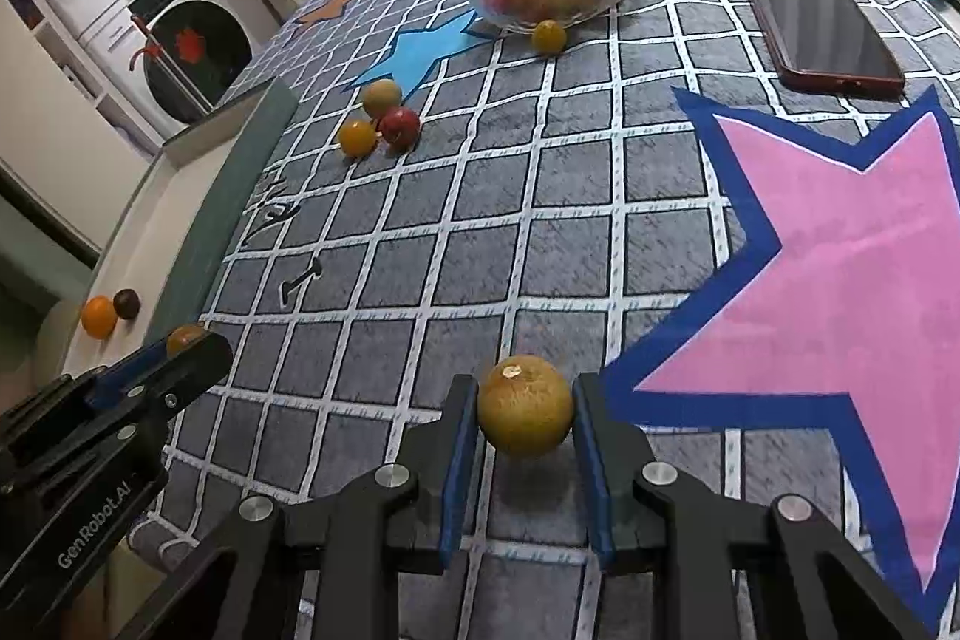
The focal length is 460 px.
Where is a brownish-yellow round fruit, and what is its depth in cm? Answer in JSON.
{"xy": [523, 402], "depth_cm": 10.6}
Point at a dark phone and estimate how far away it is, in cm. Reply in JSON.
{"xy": [822, 45], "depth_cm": 18.2}
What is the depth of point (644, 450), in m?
0.087
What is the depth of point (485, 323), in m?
0.169
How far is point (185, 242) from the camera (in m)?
0.228
